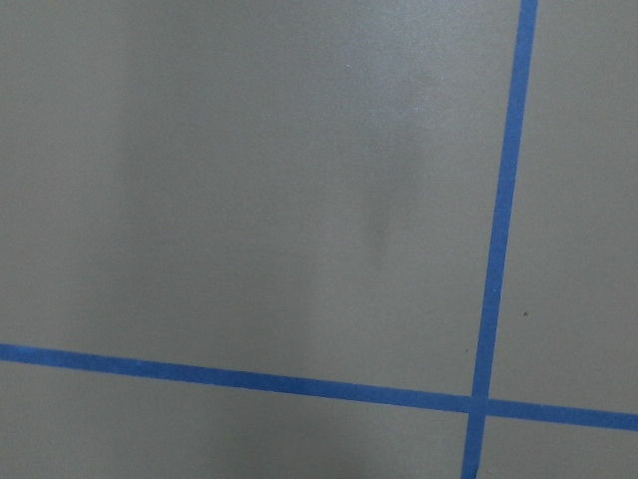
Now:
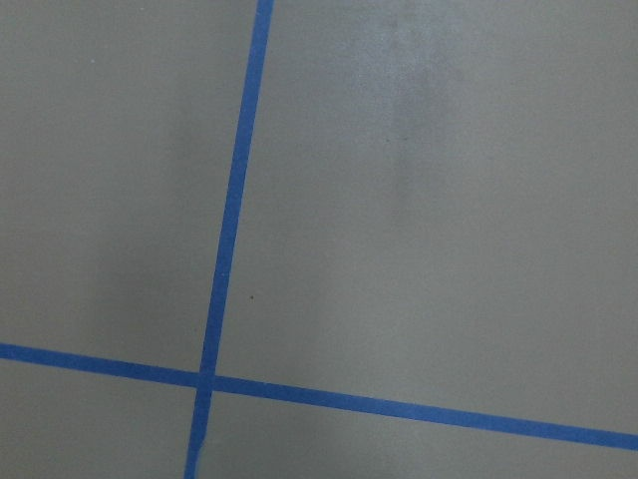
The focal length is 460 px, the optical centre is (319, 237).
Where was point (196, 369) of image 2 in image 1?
[468, 393]
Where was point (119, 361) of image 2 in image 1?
[384, 387]
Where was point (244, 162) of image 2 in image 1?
[513, 169]
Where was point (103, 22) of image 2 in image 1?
[357, 24]
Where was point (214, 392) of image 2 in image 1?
[488, 417]
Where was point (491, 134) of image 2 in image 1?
out of view
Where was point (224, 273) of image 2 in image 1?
[495, 289]
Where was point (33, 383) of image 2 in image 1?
[291, 414]
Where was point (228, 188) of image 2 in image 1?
[497, 197]
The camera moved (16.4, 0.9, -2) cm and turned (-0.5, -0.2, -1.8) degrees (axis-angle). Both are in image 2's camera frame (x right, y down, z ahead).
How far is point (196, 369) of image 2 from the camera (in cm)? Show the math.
Same point in image 1: (468, 393)
Lens distortion: small
Without the rotation = (468, 393) rotated by (0.5, 0.2, 1.8) degrees = (464, 393)
Shift in x = 464 - 196 = 268 px
Pixels from centre = 464 - 319 = 145 px
Depth = (focal length × move right - pixels from centre × move ahead) / shift = (460 × 16.4 - 145 × (-2)) / 268 = (7544 - (-290)) / 268 = 7834 / 268 = 29.2 cm
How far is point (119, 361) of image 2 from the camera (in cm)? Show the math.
Same point in image 1: (384, 387)
Lens distortion: small
Without the rotation = (384, 387) rotated by (0.5, 0.2, 1.8) degrees = (381, 385)
Shift in x = 381 - 119 = 262 px
Pixels from centre = 381 - 319 = 62 px
Depth = (focal length × move right - pixels from centre × move ahead) / shift = (460 × 16.4 - 62 × (-2)) / 262 = (7544 - (-124)) / 262 = 7668 / 262 = 29.3 cm
